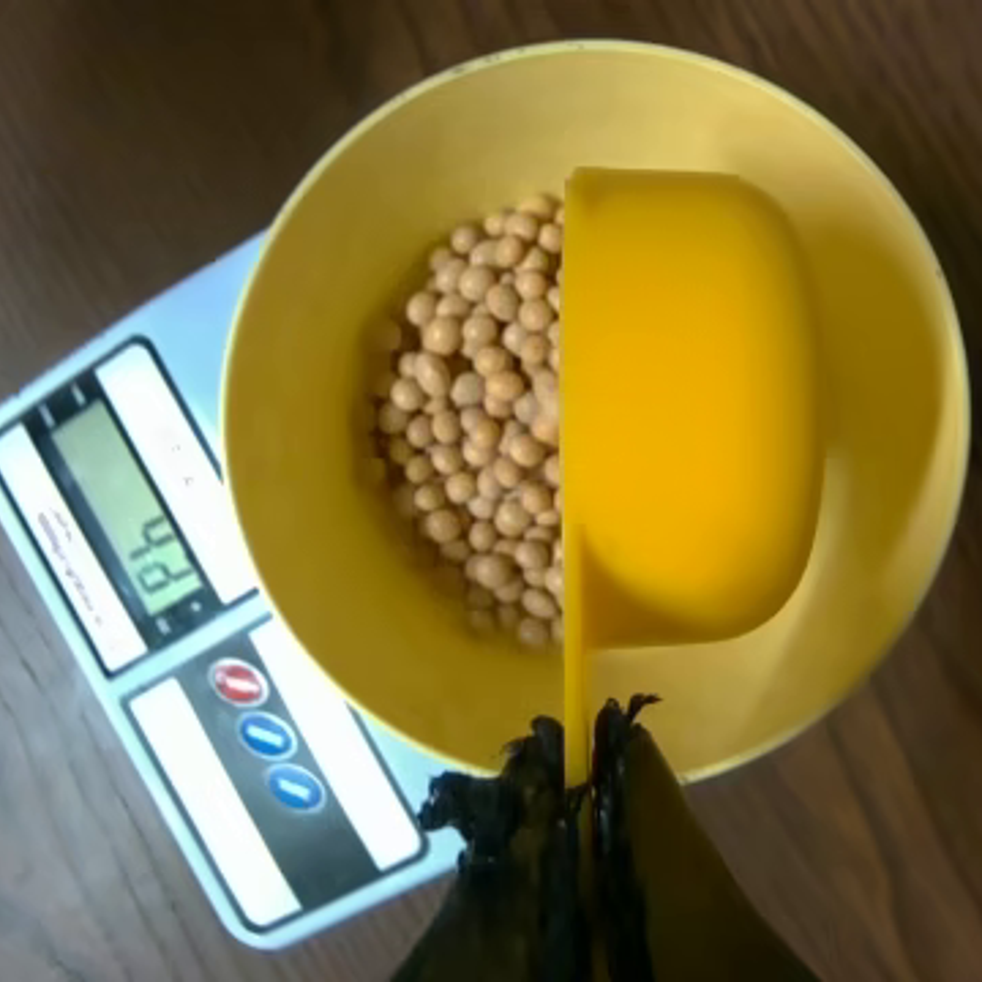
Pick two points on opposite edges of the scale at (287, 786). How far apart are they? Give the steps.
Actual size ≈ 15.1 cm
Edges: (106, 331), (374, 905)
Size in pixels = √((374 − 106)² + (905 − 331)²) = 633 px
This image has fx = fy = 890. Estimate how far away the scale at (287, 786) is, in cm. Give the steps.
Distance = focal length × actual size ÷ size in pixels = 890 × 15.1 ÷ 633 = 21.2 cm
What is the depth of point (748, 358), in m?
0.098
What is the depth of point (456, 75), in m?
0.137
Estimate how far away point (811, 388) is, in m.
0.102
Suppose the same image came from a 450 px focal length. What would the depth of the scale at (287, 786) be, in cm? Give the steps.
Distance = focal length × actual size ÷ size in pixels = 450 × 15.1 ÷ 633 = 10.7 cm
